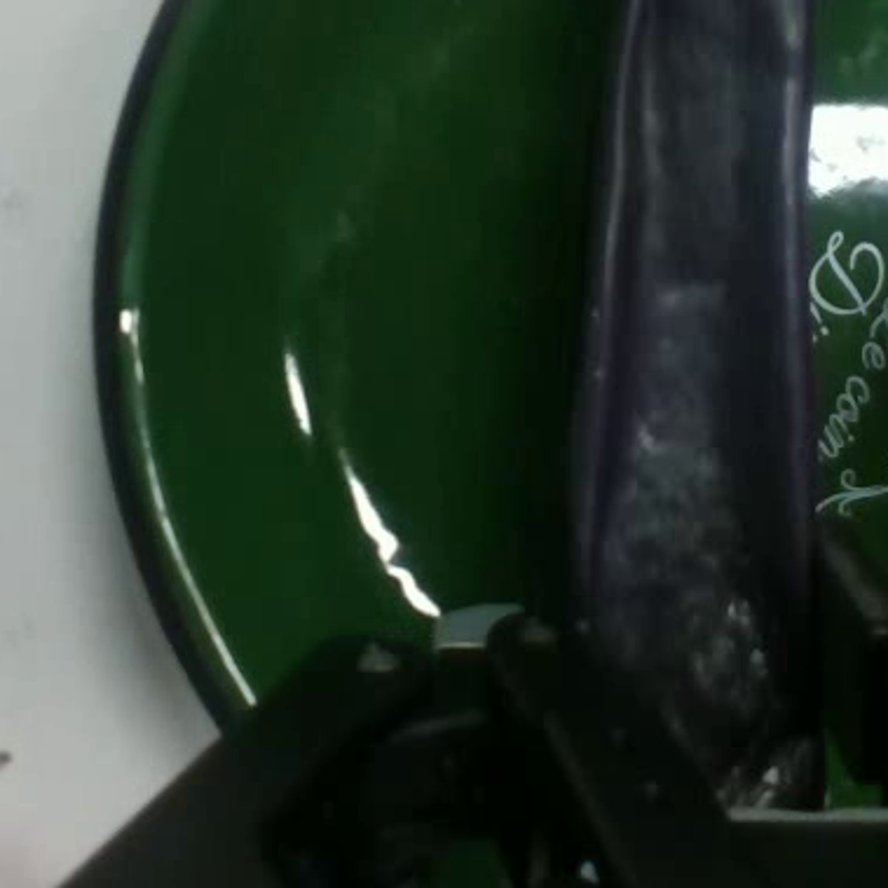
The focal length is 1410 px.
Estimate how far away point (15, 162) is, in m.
0.233
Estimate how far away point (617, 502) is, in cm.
17.4
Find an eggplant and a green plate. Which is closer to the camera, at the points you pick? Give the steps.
Eggplant: at (697, 411), depth ≈ 17.5 cm
Green plate: at (343, 254), depth ≈ 22.5 cm
Compare the depths: 17.5 < 22.5
Closer to the camera: eggplant
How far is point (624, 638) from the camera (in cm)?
17.1
